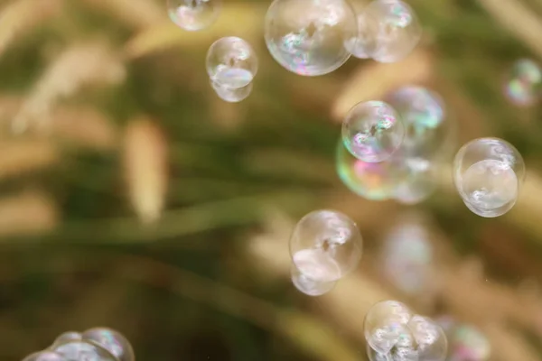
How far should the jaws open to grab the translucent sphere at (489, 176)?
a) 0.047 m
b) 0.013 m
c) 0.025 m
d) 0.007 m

c

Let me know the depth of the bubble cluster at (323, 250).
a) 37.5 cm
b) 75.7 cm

a

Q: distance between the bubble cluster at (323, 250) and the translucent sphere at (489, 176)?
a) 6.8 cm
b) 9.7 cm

a

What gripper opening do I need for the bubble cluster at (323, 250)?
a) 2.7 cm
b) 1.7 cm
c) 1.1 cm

a

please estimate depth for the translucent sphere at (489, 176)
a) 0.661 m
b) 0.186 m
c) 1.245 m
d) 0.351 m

d

